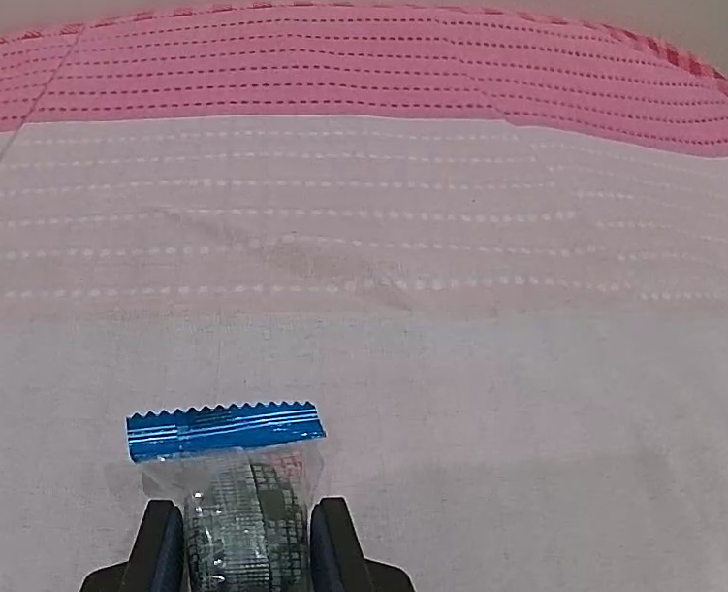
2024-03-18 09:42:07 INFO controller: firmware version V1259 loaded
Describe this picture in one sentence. A gripper with dark jaws holds a small clear packet with a blue zigzag-edged end over a pale cloth with a pink dashed border.
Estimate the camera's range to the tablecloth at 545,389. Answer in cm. Approximately 15.9 centimeters
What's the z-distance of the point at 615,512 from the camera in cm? Approximately 13.4 centimeters
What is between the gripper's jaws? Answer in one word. Packet
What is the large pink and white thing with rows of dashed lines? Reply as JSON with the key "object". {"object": "cloth"}
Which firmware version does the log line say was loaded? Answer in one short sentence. The firmware version loaded was V1259.
